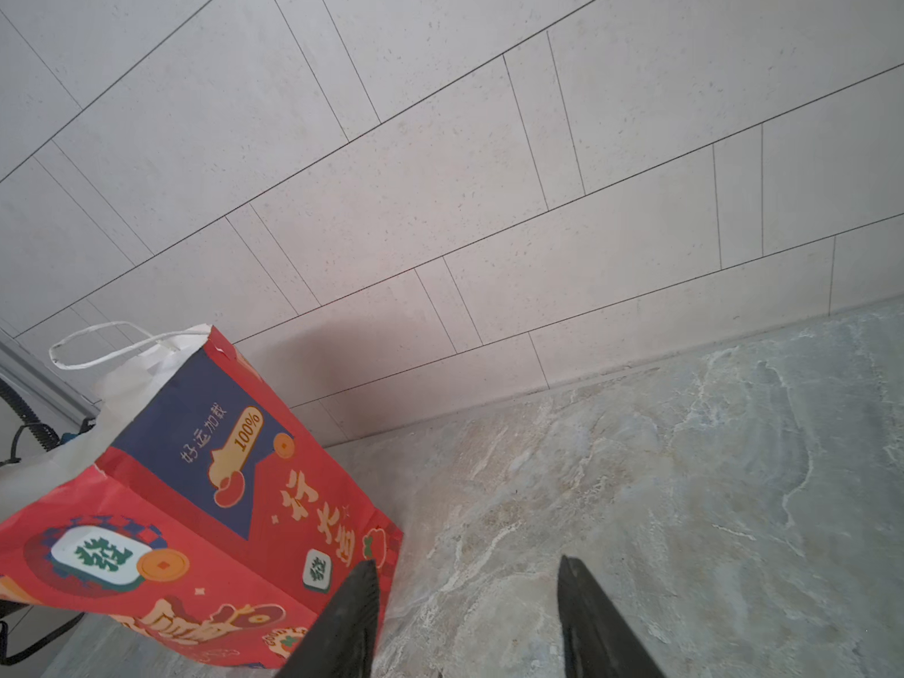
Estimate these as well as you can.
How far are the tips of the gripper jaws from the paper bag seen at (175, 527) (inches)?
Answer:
8.4 in
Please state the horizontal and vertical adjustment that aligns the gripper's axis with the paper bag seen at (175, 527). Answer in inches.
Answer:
6.5 in to the left, 3.6 in down
